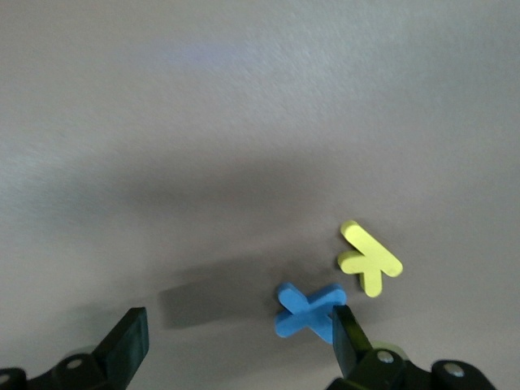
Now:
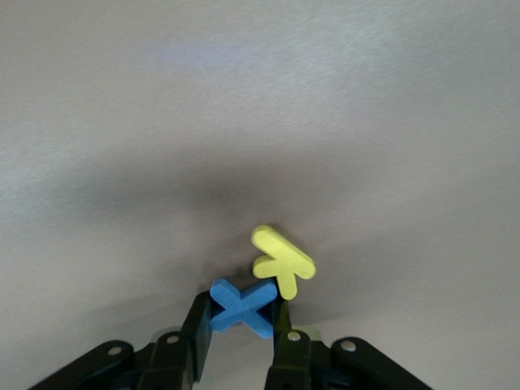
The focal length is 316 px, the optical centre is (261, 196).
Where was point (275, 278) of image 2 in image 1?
[359, 275]
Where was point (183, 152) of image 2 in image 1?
[270, 143]
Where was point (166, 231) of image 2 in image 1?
[247, 226]
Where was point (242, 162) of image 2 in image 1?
[331, 155]
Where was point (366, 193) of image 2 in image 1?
[456, 187]
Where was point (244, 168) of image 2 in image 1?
[332, 160]
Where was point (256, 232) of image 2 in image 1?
[347, 227]
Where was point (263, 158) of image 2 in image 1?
[353, 149]
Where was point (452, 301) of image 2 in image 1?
out of view
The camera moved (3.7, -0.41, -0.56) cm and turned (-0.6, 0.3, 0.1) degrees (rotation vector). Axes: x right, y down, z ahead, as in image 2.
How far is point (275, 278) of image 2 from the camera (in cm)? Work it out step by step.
Same point in image 1: (359, 275)
Lens distortion: small
Without the rotation = (359, 275) rotated by (0.6, -0.3, -0.1) degrees = (357, 271)
Parallax in x = 357 − 275 = 82 px
Pixels from centre = 357 − 261 = 96 px
Depth = (focal length × move right − pixels from centre × move ahead) / parallax = (316 × 3.7 − 96 × (-0.56)) / 82 = (1169.2 − (-53.76)) / 82 = 1222.96 / 82 = 14.9 cm
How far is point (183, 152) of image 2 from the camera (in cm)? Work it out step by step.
Same point in image 1: (270, 143)
Lens distortion: small
Without the rotation = (270, 143) rotated by (0.6, -0.3, -0.1) degrees = (268, 140)
Parallax in x = 268 − 183 = 85 px
Pixels from centre = 268 − 261 = 7 px
Depth = (focal length × move right − pixels from centre × move ahead) / parallax = (316 × 3.7 − 7 × (-0.56)) / 85 = (1169.2 − (-3.92)) / 85 = 1173.12 / 85 = 13.8 cm
